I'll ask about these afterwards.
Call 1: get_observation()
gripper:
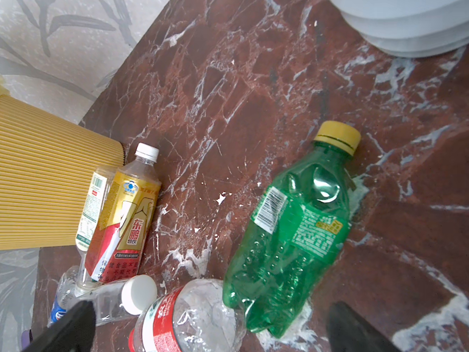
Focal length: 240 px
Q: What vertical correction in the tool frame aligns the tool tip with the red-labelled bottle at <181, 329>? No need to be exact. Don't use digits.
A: Nine centimetres down.
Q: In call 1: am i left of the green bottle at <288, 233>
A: Yes.
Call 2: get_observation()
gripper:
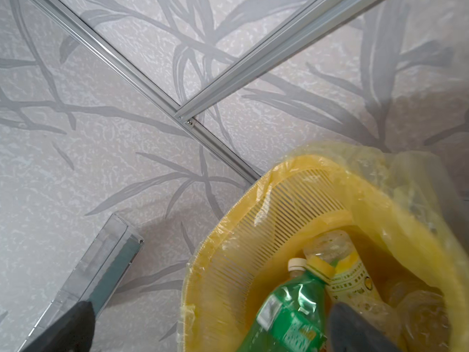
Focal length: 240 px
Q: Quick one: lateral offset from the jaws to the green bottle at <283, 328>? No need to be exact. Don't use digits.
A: Eight centimetres to the right.
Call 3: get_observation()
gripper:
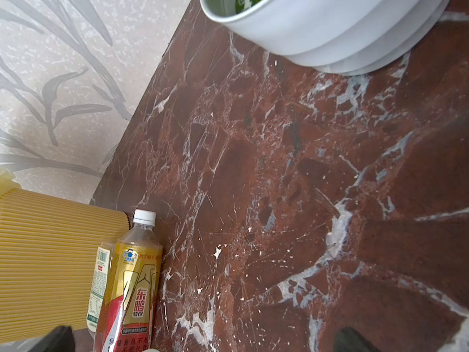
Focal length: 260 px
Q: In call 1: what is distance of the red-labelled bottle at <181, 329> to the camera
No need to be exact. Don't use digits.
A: Eighteen centimetres.
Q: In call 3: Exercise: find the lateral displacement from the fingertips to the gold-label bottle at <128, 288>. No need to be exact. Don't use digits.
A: Nine centimetres to the left.
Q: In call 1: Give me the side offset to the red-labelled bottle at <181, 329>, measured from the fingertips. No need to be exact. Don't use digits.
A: Two centimetres to the left.
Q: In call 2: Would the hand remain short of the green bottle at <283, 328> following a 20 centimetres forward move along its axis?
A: No.
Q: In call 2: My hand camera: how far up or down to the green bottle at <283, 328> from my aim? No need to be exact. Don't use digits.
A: Fifteen centimetres down.
